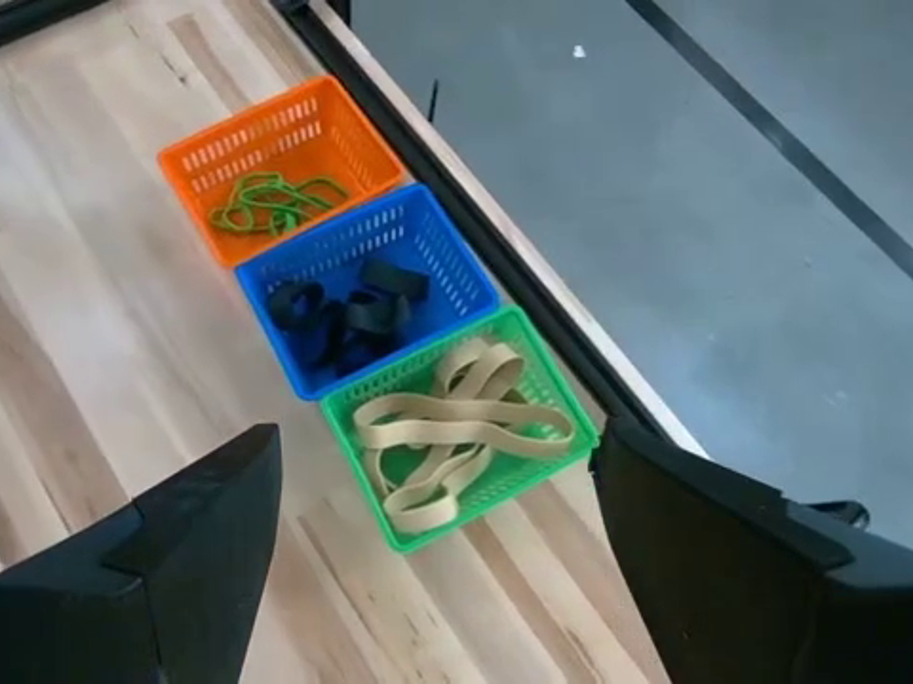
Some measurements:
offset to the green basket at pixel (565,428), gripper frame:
right by 0.111m, down by 0.146m and forward by 0.280m
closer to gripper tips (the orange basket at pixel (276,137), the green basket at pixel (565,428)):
the green basket
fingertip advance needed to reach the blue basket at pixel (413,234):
0.395m
